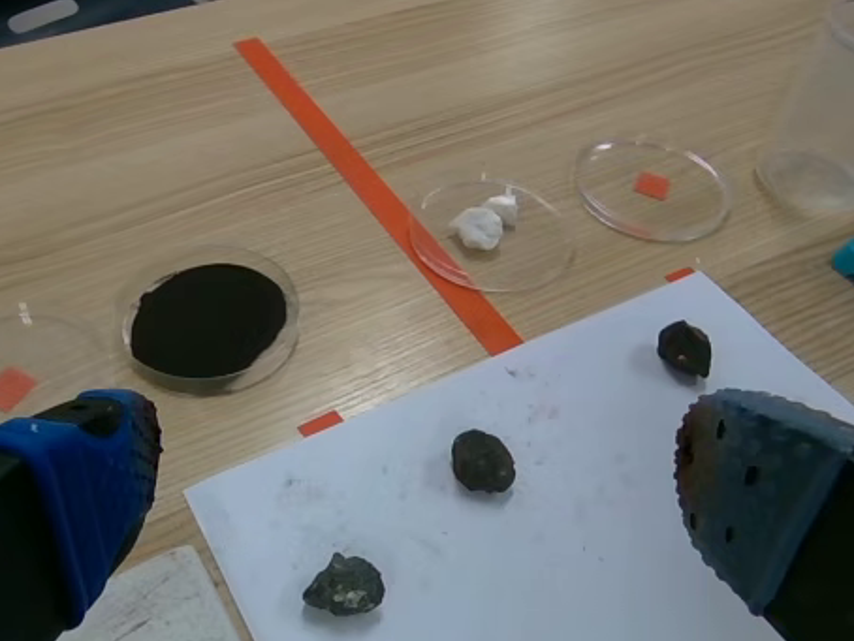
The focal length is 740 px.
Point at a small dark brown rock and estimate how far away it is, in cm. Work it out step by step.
Pixel: (685, 352)
Opposite edges: (658, 334), (710, 360)
Size in the image = sqrt((710 - 658)^2 + (360 - 334)^2) = 58 px
Physical size: about 2.7 cm
Depth = focal length * physical size / size in the image = 740 * 2.7 / 58 = 34.4 cm
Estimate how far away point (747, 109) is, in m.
0.494
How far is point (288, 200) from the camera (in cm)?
42.3
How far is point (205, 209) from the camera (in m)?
0.415
